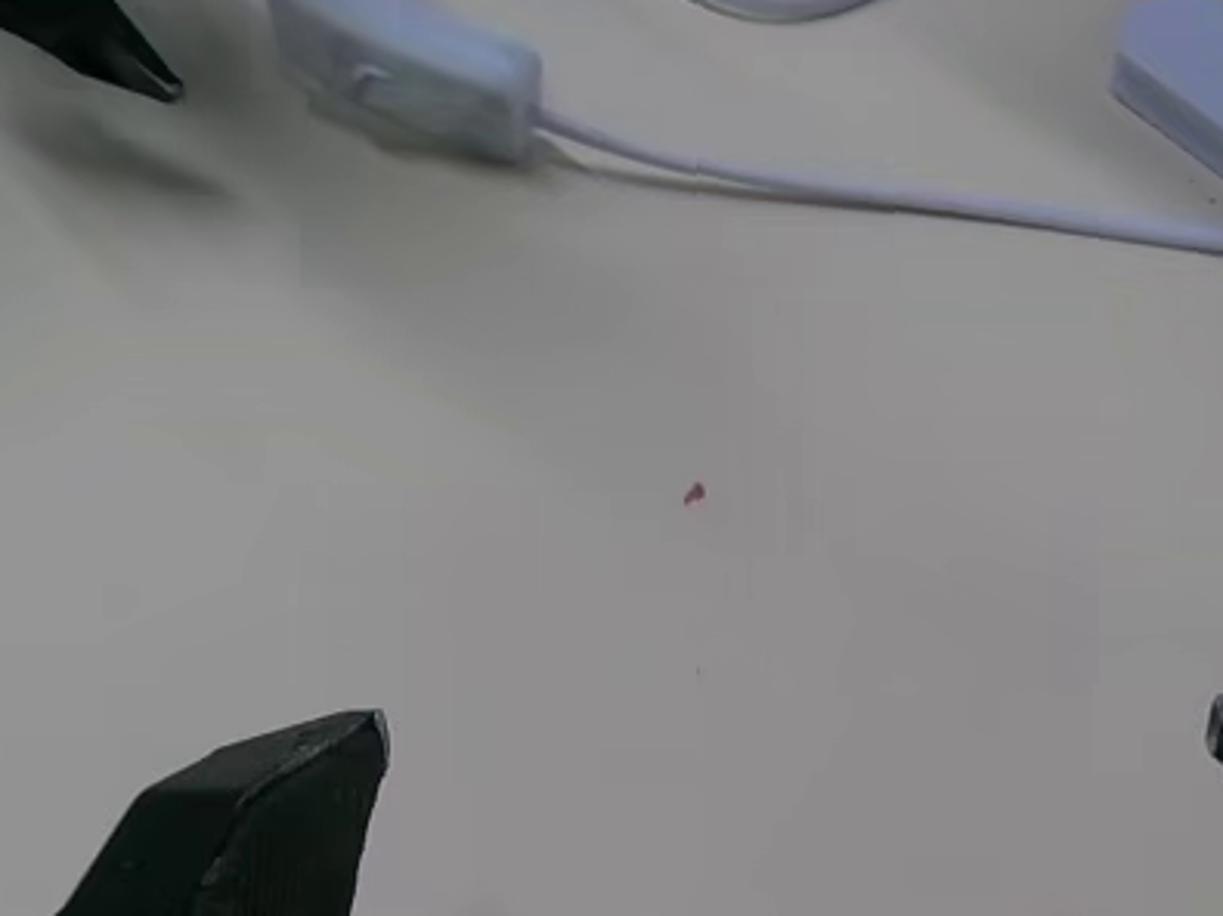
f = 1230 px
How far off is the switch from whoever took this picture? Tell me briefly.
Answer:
Around 257 mm.
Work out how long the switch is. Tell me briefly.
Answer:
Approximately 63 mm.
